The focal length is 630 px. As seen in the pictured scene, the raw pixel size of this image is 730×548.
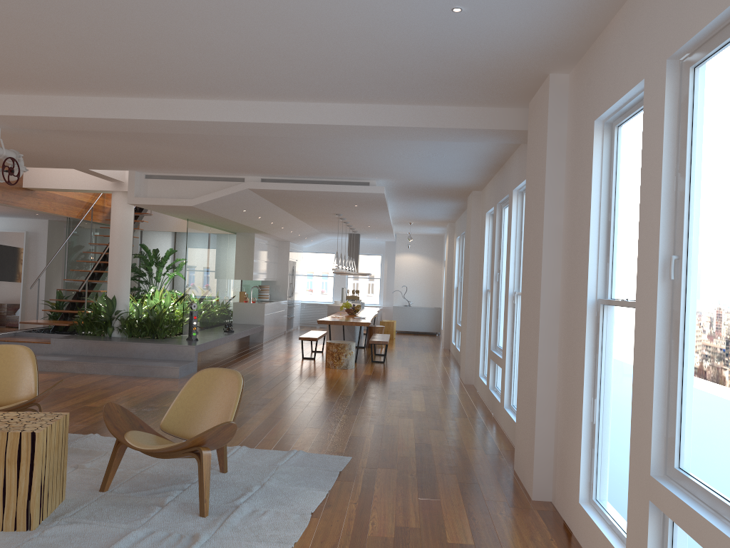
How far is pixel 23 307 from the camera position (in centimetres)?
1295

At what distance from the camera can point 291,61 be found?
4149mm

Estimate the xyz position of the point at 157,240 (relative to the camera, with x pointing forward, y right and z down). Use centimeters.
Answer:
(1401, -459, -75)

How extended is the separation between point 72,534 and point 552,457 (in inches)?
113

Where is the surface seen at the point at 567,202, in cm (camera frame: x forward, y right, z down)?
(406, 130, -46)

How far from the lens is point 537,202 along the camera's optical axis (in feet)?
14.4

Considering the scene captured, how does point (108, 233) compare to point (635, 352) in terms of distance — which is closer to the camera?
point (635, 352)

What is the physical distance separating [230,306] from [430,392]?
622cm

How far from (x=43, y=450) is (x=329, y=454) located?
2.22m

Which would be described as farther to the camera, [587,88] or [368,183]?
[368,183]

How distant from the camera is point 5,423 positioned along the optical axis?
3.46m

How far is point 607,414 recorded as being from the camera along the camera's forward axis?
3328 millimetres

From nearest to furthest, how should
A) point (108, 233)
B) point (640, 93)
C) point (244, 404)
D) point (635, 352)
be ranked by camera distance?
point (635, 352), point (640, 93), point (244, 404), point (108, 233)

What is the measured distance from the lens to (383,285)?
18020 mm

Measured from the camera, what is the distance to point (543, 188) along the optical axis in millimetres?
4197

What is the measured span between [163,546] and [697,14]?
3324 millimetres

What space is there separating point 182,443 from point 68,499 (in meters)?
0.86

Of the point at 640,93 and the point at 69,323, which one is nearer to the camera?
the point at 640,93

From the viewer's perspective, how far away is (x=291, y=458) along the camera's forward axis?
4.79m

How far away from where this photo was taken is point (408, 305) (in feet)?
56.9

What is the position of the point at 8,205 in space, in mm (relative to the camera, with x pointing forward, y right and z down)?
(9395, -5302, -1022)

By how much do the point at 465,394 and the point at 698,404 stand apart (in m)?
5.81

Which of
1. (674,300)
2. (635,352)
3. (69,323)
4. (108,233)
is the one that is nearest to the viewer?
(674,300)
